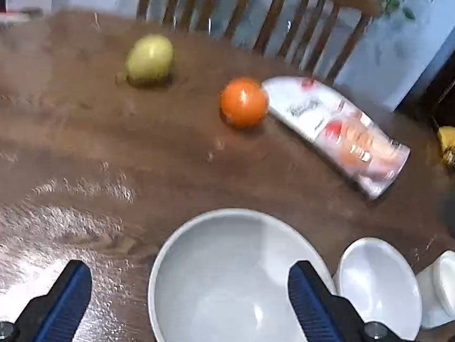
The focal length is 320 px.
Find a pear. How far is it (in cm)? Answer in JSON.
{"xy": [149, 60], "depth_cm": 35.2}
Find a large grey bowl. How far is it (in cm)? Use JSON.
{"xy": [236, 306], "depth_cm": 23.9}
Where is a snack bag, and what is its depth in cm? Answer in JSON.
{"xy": [340, 133], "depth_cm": 37.5}
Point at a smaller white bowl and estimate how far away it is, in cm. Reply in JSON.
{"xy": [379, 285], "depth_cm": 27.9}
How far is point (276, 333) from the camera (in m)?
0.220
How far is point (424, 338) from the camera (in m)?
0.271
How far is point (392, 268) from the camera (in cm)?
27.0
